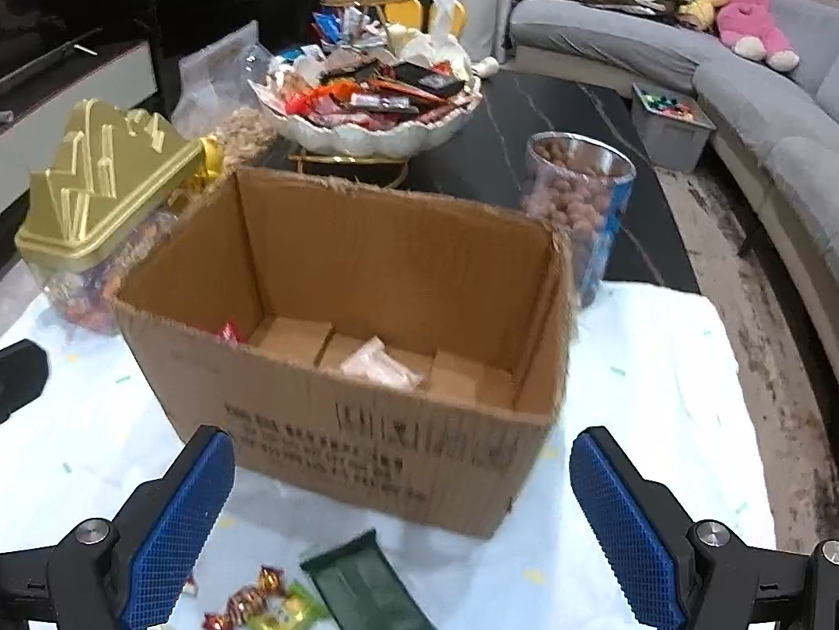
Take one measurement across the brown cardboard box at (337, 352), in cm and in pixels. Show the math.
Real span ~ 19.6 cm
Opposite edges: (304, 487), (379, 190)
Apparent span = sqrt((379 - 304)**2 + (487 - 190)**2) = 306 px
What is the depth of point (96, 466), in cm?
30.5
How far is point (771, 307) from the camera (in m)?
1.024
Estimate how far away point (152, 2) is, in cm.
135.4
